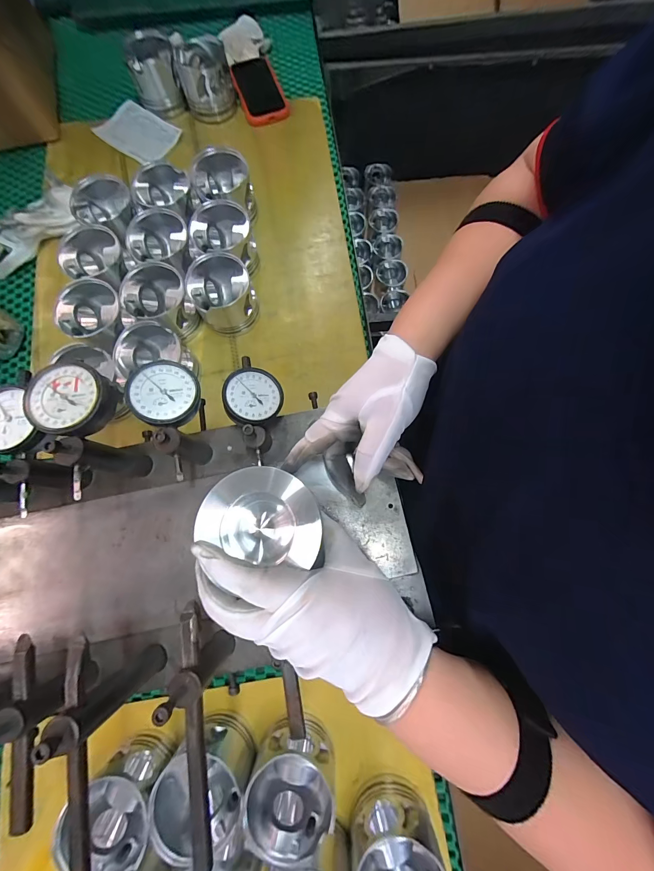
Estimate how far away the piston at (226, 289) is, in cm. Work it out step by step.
Edges: (222, 252), (222, 334)
Actual size ≈ 12.3 cm
Apparent size = 334 - 252 = 82 px
Focal length ≈ 320 px
Distance = focal length × actual size / apparent size = 320 × 12.3 / 82 = 48.0 cm
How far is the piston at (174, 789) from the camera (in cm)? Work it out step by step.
Edges: (213, 715), (189, 870)
Actual size ≈ 16.6 cm
Apparent size = √((213 - 189)² + (870 - 715)²) = 157 px
Distance = focal length × actual size / apparent size = 320 × 16.6 / 157 = 33.8 cm
